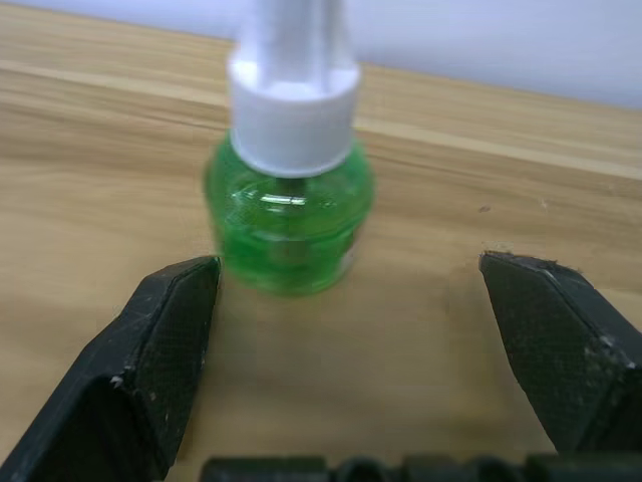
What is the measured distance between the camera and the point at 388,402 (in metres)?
0.089

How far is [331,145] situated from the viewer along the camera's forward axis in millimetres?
75

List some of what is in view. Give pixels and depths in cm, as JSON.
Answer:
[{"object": "bottle", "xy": [291, 200], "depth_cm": 8.0}]

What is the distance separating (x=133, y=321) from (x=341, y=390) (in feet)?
0.158

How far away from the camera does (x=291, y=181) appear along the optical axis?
77 millimetres

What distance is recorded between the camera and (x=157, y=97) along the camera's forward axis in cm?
16.3

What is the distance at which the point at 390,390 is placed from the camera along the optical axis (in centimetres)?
9.0

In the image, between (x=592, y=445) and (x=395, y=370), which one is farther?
(x=395, y=370)

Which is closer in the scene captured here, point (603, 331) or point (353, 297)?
point (603, 331)

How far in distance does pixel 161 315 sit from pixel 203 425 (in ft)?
0.103

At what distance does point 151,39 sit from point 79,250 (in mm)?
134

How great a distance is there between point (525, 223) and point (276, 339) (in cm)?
8.9

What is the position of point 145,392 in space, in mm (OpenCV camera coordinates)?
(-27, 24, 61)

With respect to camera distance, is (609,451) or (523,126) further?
(523,126)

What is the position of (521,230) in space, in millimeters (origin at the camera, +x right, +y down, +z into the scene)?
(64, -2, 127)

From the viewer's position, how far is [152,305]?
69 mm

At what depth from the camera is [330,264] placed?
0.100 m

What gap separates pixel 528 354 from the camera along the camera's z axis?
0.079m
